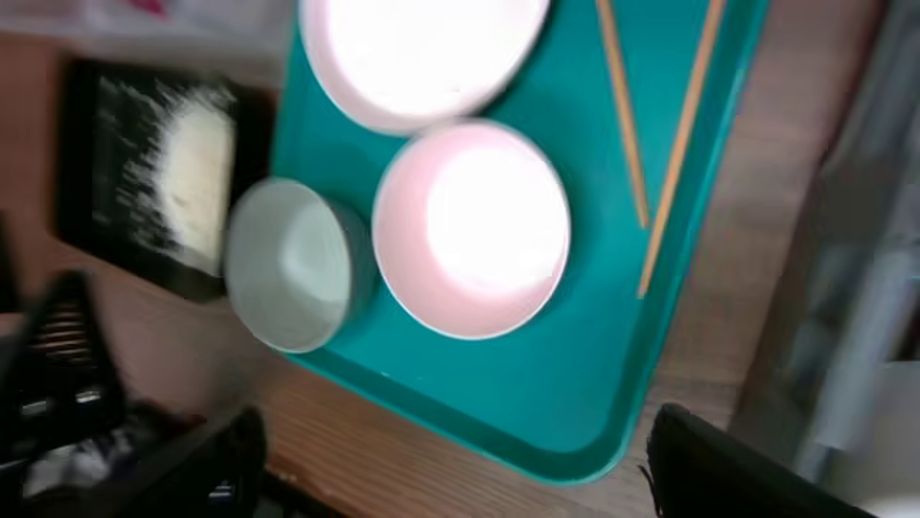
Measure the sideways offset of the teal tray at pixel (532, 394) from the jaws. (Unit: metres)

0.048 meters to the right

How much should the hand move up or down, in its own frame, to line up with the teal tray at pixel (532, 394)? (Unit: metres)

0.133 meters down

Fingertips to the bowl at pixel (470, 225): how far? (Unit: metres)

about 0.213 meters

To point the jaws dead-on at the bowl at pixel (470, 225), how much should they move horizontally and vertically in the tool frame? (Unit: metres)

0.008 meters to the right / 0.035 meters down

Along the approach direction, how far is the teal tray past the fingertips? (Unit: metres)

about 0.164 meters

